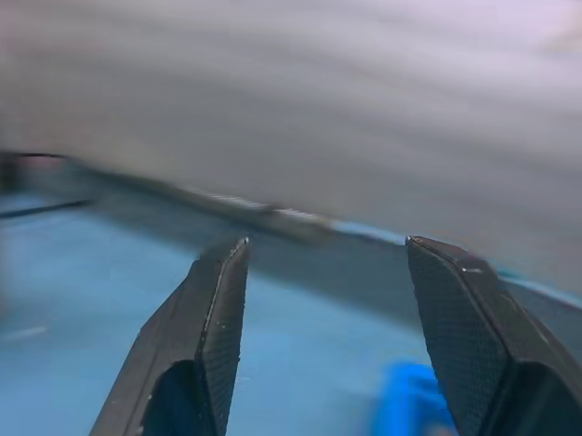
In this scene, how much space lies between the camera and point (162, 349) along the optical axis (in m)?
0.063

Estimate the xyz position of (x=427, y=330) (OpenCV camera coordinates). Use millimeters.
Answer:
(34, 28, 91)

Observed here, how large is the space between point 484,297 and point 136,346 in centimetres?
6.5

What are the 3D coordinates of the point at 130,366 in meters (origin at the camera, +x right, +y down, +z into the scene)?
(-0.027, 0.025, 0.061)

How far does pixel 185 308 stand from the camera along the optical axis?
0.070m

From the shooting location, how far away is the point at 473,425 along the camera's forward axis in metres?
0.069

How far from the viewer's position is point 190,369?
6.1 centimetres

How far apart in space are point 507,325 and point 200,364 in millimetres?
54

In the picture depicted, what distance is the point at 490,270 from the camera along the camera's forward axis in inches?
3.07

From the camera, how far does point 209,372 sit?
6.5 cm

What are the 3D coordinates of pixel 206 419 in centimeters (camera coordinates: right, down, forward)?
(-1.5, 3.7, 6.6)

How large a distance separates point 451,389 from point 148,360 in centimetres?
6.1

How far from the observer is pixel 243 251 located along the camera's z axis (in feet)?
0.296

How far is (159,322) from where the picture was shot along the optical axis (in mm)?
68

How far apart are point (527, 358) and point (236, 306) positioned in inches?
2.23

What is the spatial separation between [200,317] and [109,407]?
0.020 metres

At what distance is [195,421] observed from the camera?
6.6 cm
